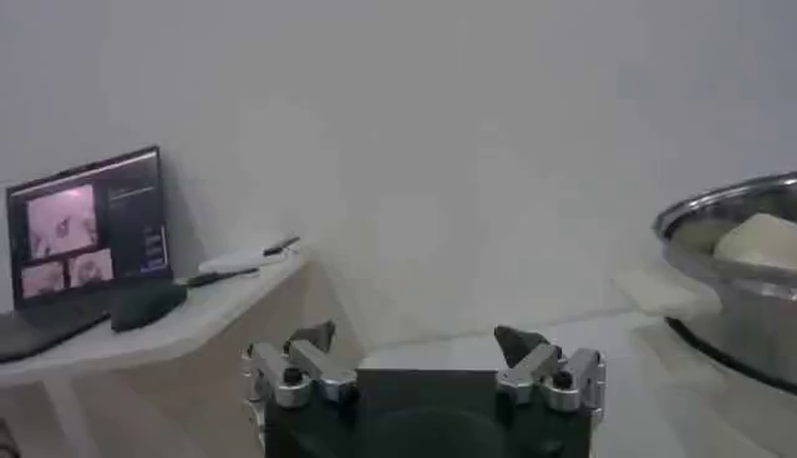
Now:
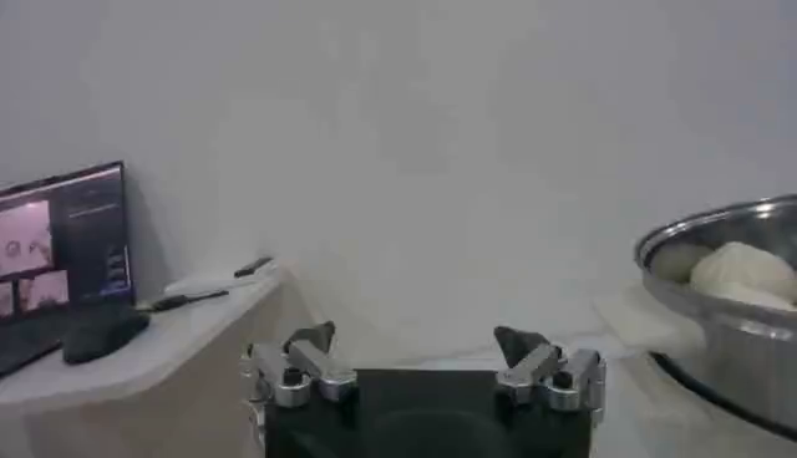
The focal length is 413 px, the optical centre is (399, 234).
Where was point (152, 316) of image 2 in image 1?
[188, 291]
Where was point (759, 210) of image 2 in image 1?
[784, 184]
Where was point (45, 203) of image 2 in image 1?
[89, 187]
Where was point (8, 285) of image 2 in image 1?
[58, 264]
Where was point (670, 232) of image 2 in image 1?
[694, 205]
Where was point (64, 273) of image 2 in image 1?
[107, 252]
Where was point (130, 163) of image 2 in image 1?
[164, 147]
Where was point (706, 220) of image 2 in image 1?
[732, 194]
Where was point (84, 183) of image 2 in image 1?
[123, 167]
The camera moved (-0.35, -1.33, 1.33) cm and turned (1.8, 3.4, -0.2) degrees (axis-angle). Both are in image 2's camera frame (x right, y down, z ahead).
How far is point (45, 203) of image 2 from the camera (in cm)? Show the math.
In image 1: (89, 187)
Lens distortion: small
With the camera's turn undone = (89, 187) rotated by (-1.8, -3.4, 0.2) degrees = (50, 197)
Parallax in y = 197 - 203 = -6 px, too small to triangulate
Depth by eye ~ 73.3 cm
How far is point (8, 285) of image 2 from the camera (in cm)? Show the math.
In image 1: (58, 264)
Lens distortion: small
With the camera's turn undone = (58, 264) rotated by (-1.8, -3.4, 0.2) degrees = (13, 278)
Parallax in y = 278 - 285 = -7 px, too small to triangulate
Depth by eye ~ 73.0 cm
